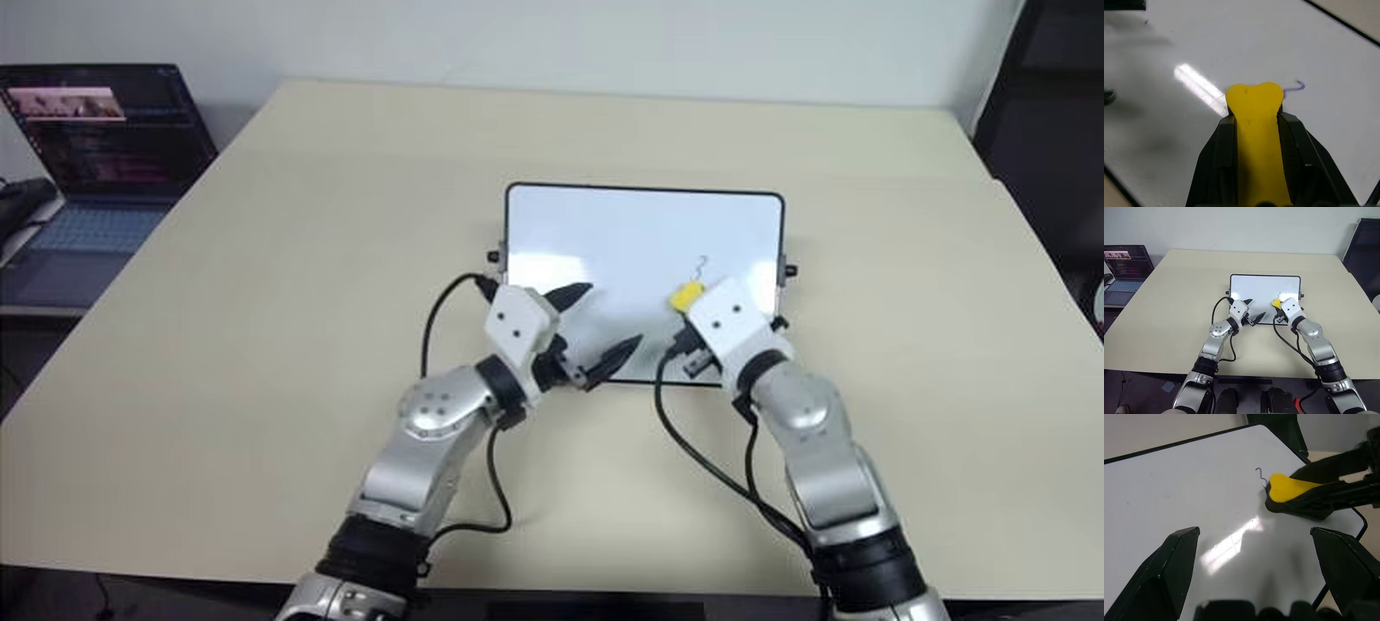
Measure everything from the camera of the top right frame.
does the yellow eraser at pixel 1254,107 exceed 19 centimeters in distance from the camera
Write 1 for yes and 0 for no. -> 0
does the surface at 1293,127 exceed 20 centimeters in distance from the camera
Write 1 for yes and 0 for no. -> 0
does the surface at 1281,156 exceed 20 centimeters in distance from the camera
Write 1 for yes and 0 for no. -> 0
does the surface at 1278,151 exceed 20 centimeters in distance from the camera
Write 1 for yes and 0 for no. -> 0
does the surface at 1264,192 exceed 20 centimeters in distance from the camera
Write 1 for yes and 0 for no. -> 0
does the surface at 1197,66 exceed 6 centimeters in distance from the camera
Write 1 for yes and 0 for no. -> 1
